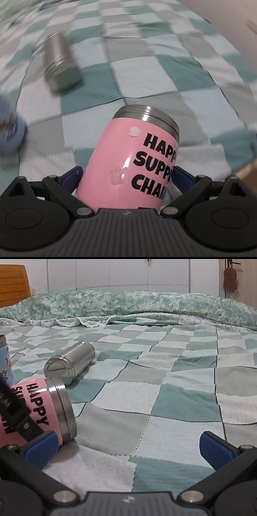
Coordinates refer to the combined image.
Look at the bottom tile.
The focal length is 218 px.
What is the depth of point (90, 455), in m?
0.21
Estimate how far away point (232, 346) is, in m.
0.60
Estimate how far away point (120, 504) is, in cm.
5.3
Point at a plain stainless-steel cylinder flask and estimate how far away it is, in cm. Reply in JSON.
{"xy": [70, 364], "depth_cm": 39.2}
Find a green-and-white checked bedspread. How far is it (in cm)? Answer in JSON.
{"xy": [187, 398], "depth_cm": 34.0}
